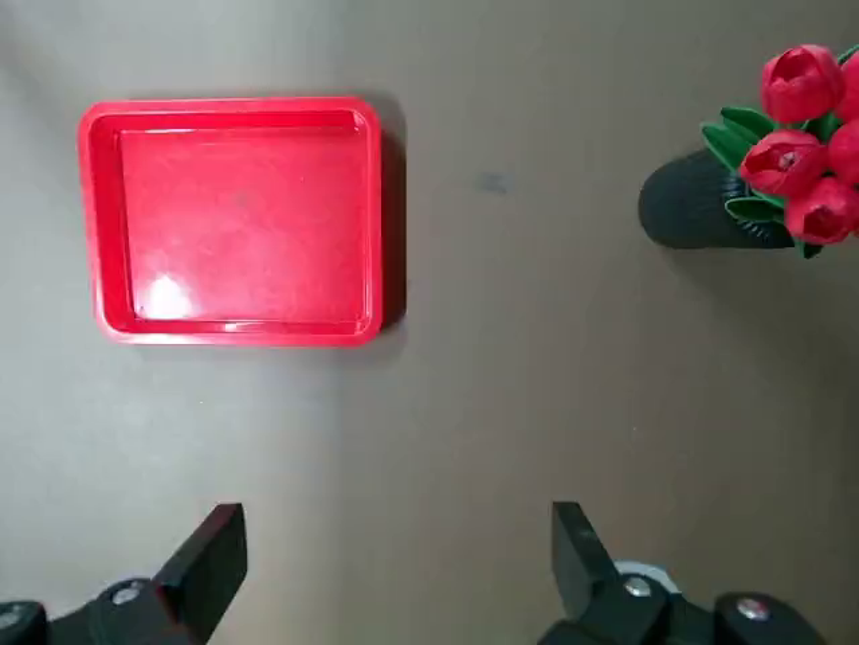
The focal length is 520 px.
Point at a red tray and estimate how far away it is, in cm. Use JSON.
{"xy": [234, 208], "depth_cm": 58.8}
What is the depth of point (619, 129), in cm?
55.2
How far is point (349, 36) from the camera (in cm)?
55.5
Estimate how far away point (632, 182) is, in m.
0.56
